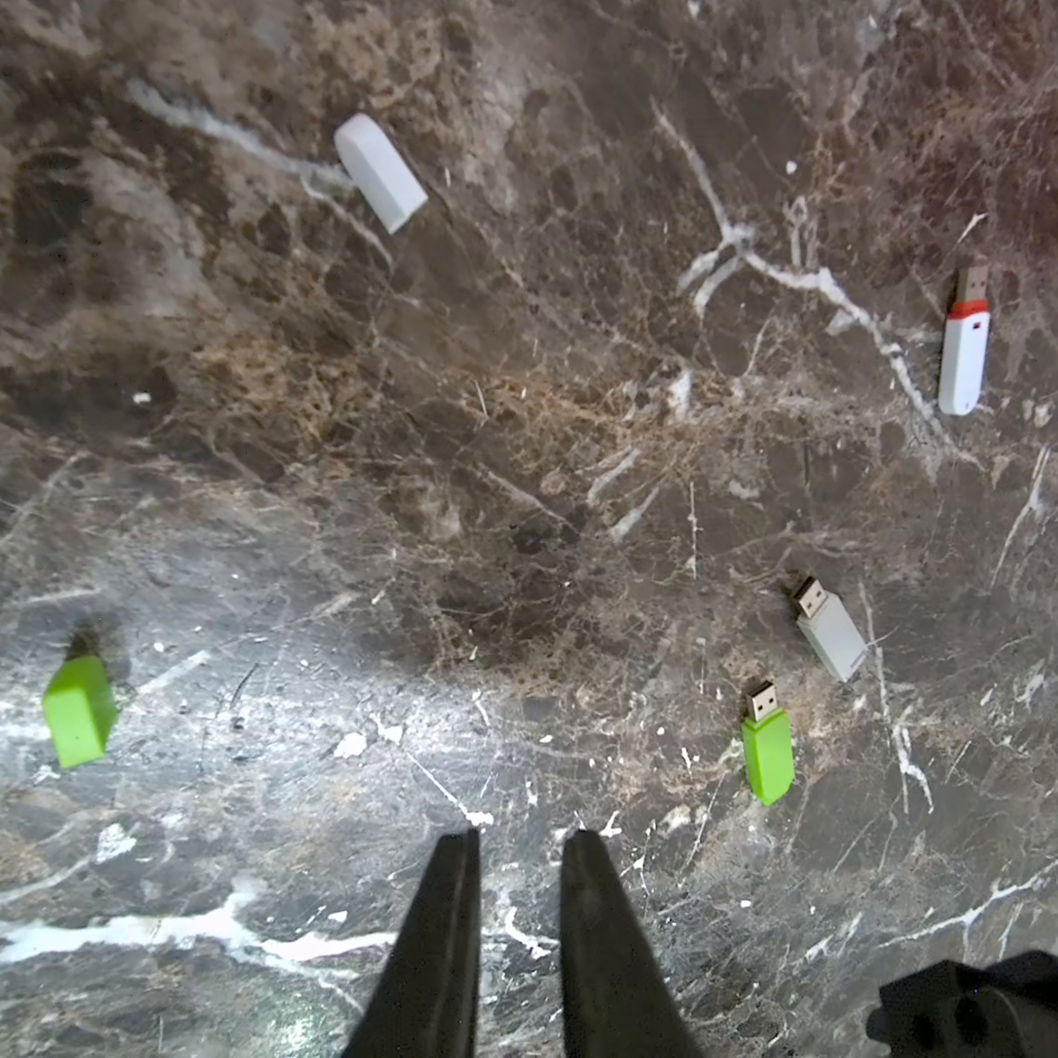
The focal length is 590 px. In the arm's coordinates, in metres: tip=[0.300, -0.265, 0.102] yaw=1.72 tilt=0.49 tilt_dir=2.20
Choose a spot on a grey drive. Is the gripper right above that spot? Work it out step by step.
Grey drive: pixel (830, 634)
Where the gripper would land: (386, 639)
Offset right in the image ≈ 0.185 m
Offset up in the image ≈ -0.030 m
Image right, in the arm's axes = (cos(yaw), sin(yaw)) = (cos(1.72), sin(1.72)) = (-0.149, 0.989)
Image up, in the arm's axes = (-sin(yaw), cos(yaw)) = (-0.989, -0.149)
Move = offset right × image right + offset up × image up = 0.185 × (-0.149, 0.989) + (-0.030) × (-0.989, -0.149) = (0.002, 0.187) m
Target = tip + move = (0.300, -0.265) + (0.002, 0.187) = (0.302, -0.078) m
Length of the move = √(0.002² + 0.187²) = 0.187 m
Lined up (within 0.02 m)? 0.187 ≥ 0.02, so no
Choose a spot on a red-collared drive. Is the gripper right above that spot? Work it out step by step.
Red-collared drive: pixel (965, 352)
Where the gripper would land: (386, 639)
Offset right in the image ≈ 0.239 m
Offset up in the image ≈ 0.078 m
Image right, in the arm's axes = (cos(yaw), sin(yaw)) = (cos(1.72), sin(1.72)) = (-0.149, 0.989)
Image up, in the arm's axes = (-sin(yaw), cos(yaw)) = (-0.989, -0.149)
Move = offset right × image right + offset up × image up = 0.239 × (-0.149, 0.989) + 0.078 × (-0.989, -0.149) = (-0.113, 0.225) m
Target = tip + move = (0.300, -0.265) + (-0.113, 0.225) = (0.187, -0.040) m
Length of the move = √((-0.113)² + 0.225²) = 0.252 m
Lined up (within 0.02 m)? 0.252 ≥ 0.02, so no
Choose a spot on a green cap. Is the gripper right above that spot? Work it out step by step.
Green cap: pixel (78, 710)
Where the gripper would land: (386, 639)
Offset right in the image ≈ -0.071 m
Offset up in the image ≈ 0.005 m (as if seen from straight overhead; perspective puts the point's pixel below the landing spot)
Image right, in the arm's axes = (cos(yaw), sin(yaw)) = (cos(1.72), sin(1.72)) = (-0.149, 0.989)
Image up, in the arm's axes = (-sin(yaw), cos(yaw)) = (-0.989, -0.149)
Move = offset right × image right + offset up × image up = -0.071 × (-0.149, 0.989) + 0.005 × (-0.989, -0.149) = (0.006, -0.071) m
Target = tip + move = (0.300, -0.265) + (0.006, -0.071) = (0.306, -0.336) m
Length of the move = √(0.006² + (-0.071)²) = 0.071 m
Lined up (within 0.02 m)? 0.071 ≥ 0.02, so no
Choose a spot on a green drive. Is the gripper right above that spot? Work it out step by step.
Green drive: pixel (768, 750)
Where the gripper would land: (386, 639)
Offset right in the image ≈ 0.156 m
Offset up in the image ≈ -0.074 m
Image right, in the arm's axes = (cos(yaw), sin(yaw)) = (cos(1.72), sin(1.72)) = (-0.149, 0.989)
Image up, in the arm's axes = (-sin(yaw), cos(yaw)) = (-0.989, -0.149)
Move = offset right × image right + offset up × image up = 0.156 × (-0.149, 0.989) + (-0.074) × (-0.989, -0.149) = (0.050, 0.165) m
Target = tip + move = (0.300, -0.265) + (0.050, 0.165) = (0.350, -0.100) m
Length of the move = √(0.050² + 0.165²) = 0.172 m
Lined up (within 0.02 m)? 0.172 ≥ 0.02, so no
